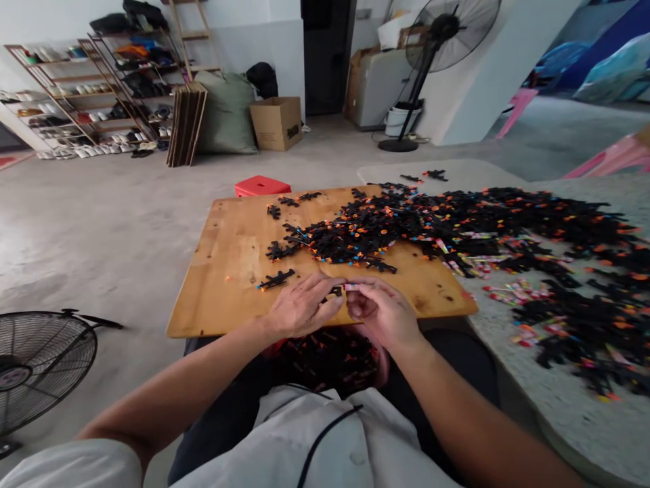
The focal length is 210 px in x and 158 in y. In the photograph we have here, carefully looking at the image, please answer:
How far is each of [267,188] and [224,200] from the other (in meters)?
0.40

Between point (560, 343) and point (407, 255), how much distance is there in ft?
1.14

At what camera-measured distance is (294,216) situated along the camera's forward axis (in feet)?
2.44

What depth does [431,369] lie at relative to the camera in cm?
29.8

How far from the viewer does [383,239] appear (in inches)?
23.54

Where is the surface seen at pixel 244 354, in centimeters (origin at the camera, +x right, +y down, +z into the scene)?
(-11.9, 21.5, 29.7)

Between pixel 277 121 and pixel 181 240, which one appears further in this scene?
pixel 277 121

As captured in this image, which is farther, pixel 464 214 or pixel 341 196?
pixel 341 196

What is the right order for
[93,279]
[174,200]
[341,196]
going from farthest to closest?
[174,200], [93,279], [341,196]

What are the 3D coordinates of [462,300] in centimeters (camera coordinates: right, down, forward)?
(29.7, 16.6, 52.1)

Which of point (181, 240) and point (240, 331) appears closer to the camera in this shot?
point (240, 331)

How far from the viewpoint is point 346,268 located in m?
0.57

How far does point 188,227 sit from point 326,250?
1220 mm

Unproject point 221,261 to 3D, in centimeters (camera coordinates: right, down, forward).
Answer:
(-30.2, 6.6, 58.2)

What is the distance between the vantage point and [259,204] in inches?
31.74

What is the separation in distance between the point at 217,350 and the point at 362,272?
389 mm

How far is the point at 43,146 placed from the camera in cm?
205.7

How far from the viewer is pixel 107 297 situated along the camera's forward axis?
96.0 cm

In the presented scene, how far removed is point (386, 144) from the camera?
8.687 ft

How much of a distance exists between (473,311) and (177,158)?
2.90 m

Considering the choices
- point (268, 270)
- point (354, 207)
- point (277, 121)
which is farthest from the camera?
point (277, 121)

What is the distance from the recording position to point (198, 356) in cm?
27.3

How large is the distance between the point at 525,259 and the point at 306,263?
579mm
